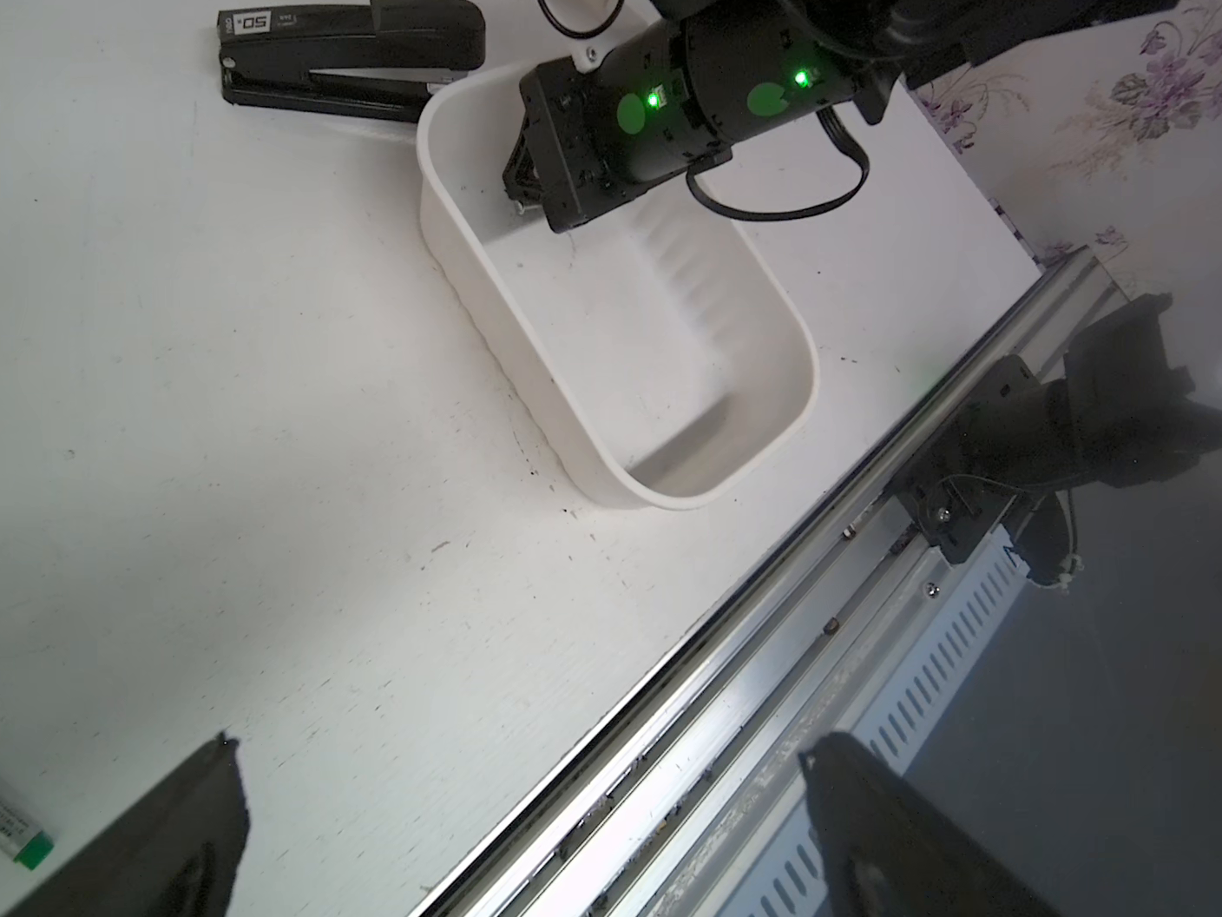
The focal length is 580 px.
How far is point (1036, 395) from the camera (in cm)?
39.1
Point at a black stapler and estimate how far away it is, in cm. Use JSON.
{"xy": [285, 46], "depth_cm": 31.8}
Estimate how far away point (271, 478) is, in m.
0.284
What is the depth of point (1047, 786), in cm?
38.2
